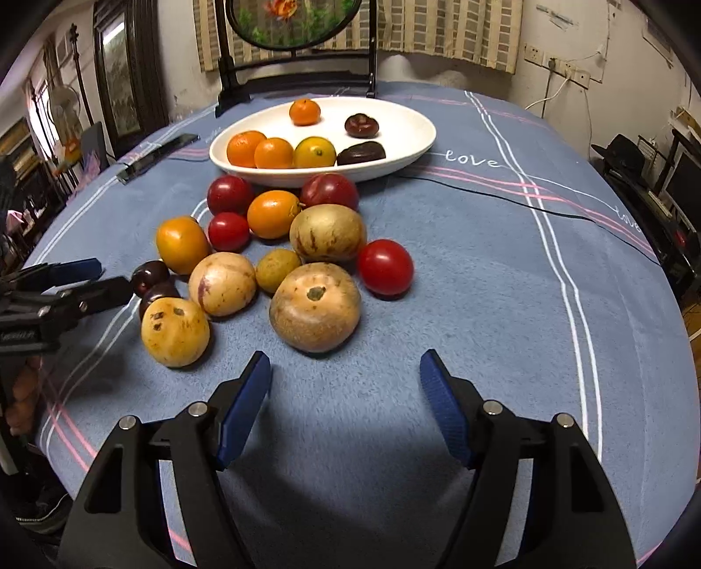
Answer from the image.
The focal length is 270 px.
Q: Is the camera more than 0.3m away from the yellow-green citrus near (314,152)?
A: no
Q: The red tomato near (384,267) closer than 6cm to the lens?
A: no
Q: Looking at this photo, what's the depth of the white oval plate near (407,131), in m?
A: Roughly 0.282m.
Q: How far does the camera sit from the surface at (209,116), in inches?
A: 18.1in from the camera.
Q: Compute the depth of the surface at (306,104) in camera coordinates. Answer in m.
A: It's roughly 0.307m from the lens.
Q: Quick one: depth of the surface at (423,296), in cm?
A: That's 15.0cm.
